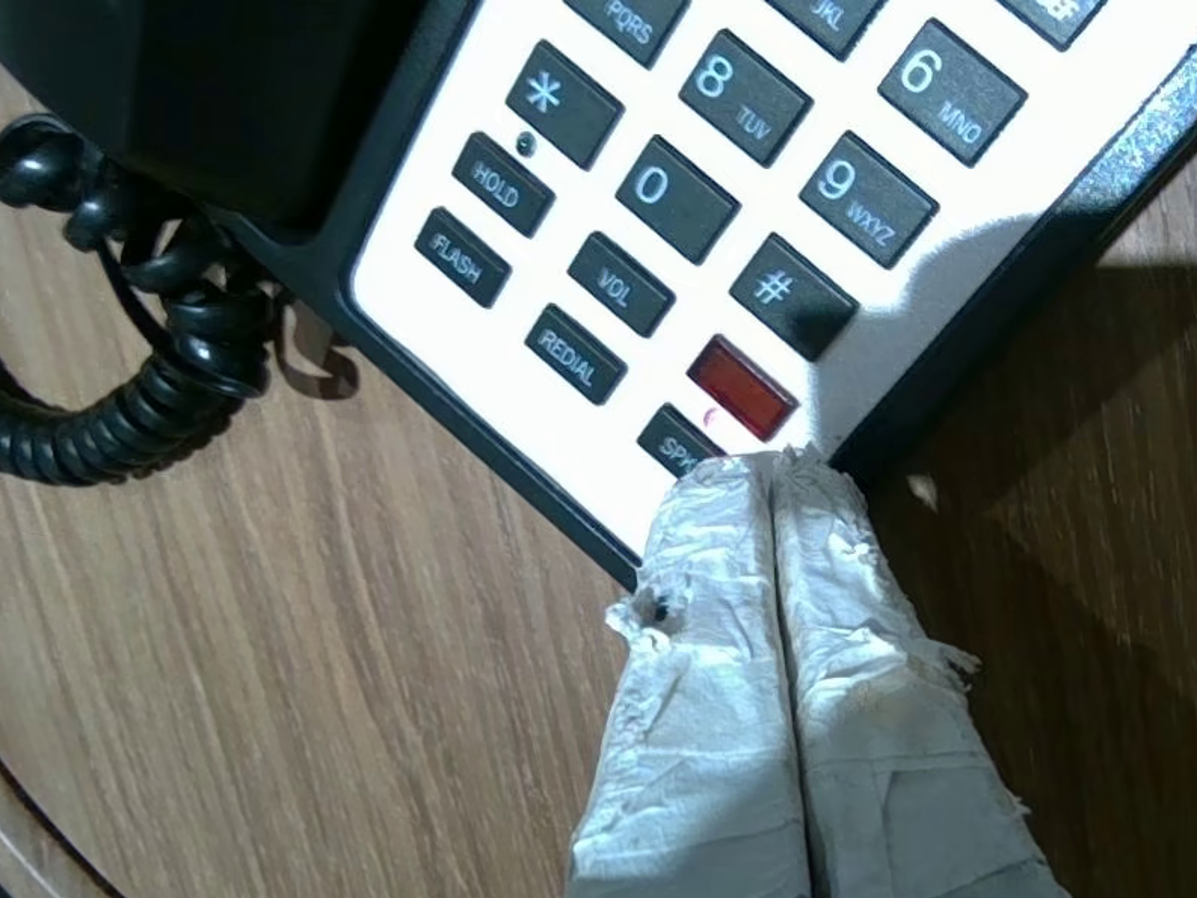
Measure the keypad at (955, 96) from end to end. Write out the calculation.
Real size ≈ 1.4 cm
Edge pixels: (903, 54), (998, 131)
Size in pixels = sqrt((998 - 903)^2 + (131 - 54)^2) = 122 px
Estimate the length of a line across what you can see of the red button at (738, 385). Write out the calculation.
Real size ≈ 1.4 cm
Edge pixels: (701, 353), (781, 423)
Size in pixels = sqrt((781 - 701)^2 + (423 - 353)^2) = 106 px
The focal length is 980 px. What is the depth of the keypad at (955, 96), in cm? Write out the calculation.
Depth = focal length * real size / size in pixels = 980 * 1.4 / 122 = 11.2 cm
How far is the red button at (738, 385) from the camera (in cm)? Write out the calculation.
Depth = focal length * real size / size in pixels = 980 * 1.4 / 106 = 12.9 cm
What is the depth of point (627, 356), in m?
0.136
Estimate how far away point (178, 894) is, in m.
0.227
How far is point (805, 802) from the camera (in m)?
0.082
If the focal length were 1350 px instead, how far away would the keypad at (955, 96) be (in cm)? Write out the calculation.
Depth = focal length * real size / size in pixels = 1350 * 1.4 / 122 = 15.5 cm
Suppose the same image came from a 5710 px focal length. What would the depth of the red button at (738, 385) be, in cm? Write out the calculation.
Depth = focal length * real size / size in pixels = 5710 * 1.4 / 106 = 75.4 cm
